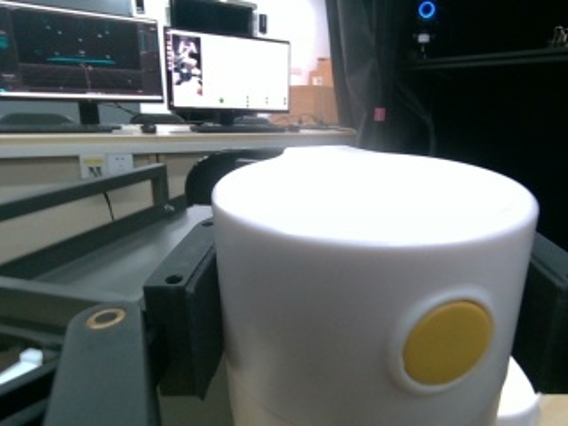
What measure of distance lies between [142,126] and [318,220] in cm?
176.7

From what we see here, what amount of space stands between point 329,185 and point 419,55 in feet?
5.41

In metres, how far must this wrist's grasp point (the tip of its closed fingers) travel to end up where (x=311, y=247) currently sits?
0.06

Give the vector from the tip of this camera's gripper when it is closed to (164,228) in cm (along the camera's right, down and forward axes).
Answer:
(-12.9, 0.6, 25.3)

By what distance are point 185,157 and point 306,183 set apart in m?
1.62

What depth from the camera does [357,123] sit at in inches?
66.72

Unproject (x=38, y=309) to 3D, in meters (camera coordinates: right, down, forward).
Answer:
(-0.127, 0.050, 0.211)

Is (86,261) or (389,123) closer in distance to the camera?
(86,261)

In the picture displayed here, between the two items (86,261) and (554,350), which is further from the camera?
(86,261)

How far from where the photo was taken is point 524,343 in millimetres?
74

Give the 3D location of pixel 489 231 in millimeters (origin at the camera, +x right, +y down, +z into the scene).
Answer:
(30, 3, 55)

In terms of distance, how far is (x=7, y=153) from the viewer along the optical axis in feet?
4.36

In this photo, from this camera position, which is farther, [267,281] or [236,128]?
[236,128]

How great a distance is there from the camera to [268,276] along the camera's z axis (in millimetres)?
60

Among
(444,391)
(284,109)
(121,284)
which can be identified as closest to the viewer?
(444,391)

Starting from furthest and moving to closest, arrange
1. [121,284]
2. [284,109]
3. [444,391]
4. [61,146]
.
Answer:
1. [284,109]
2. [61,146]
3. [121,284]
4. [444,391]

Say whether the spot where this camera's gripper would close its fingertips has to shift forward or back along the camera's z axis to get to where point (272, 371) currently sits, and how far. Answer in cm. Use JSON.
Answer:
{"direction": "back", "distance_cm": 4.7}

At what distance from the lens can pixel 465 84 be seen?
1414 millimetres

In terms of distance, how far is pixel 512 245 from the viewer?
0.06 meters

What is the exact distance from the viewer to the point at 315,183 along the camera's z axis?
7.7 centimetres

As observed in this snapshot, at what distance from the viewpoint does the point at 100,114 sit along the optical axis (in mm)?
1866

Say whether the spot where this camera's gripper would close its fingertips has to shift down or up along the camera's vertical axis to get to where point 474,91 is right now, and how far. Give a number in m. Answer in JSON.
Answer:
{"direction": "up", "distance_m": 0.466}

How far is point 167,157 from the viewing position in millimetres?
1598

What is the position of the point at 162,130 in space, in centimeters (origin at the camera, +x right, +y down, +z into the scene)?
(-52.5, -36.0, 173.5)

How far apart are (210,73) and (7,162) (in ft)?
2.97

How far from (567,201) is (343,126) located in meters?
1.16

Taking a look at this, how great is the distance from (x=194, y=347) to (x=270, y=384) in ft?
0.06
